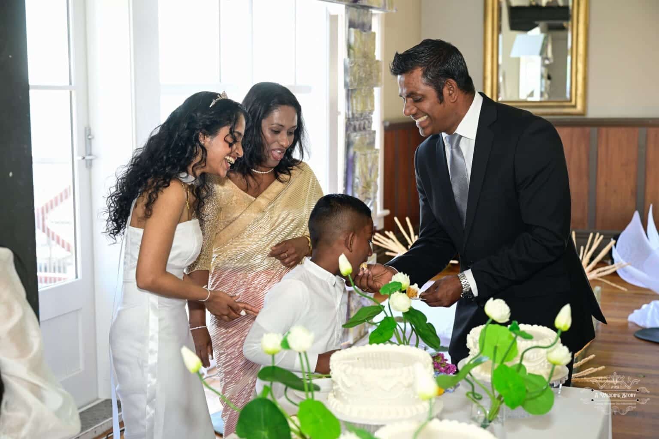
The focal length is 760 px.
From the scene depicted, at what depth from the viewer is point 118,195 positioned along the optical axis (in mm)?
2127

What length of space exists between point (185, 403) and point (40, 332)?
0.66m

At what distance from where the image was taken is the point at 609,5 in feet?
23.8

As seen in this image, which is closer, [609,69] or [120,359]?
[120,359]

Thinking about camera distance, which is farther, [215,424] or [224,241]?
[215,424]

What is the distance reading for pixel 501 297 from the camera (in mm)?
2107

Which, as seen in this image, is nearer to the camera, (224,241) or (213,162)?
(213,162)

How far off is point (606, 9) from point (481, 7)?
1.18m

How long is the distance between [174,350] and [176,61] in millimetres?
2017

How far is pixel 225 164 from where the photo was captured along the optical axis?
6.97 feet

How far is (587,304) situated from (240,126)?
3.59 feet

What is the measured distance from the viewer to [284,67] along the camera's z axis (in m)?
4.84

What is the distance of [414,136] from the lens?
752 centimetres

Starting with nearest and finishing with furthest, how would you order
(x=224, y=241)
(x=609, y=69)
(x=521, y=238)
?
(x=521, y=238) → (x=224, y=241) → (x=609, y=69)

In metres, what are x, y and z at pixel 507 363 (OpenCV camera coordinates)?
(0.34, 0.28, 1.47)

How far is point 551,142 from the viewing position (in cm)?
203

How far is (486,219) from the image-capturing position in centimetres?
209

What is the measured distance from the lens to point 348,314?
188 inches

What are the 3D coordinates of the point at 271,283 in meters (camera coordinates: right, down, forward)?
(-0.19, 0.21, 2.50)

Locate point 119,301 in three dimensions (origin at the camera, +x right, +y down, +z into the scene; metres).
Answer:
(-0.59, 0.23, 2.16)

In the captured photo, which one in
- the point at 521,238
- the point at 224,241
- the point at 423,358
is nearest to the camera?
the point at 423,358

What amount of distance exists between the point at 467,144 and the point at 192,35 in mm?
2106

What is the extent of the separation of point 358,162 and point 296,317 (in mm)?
3426
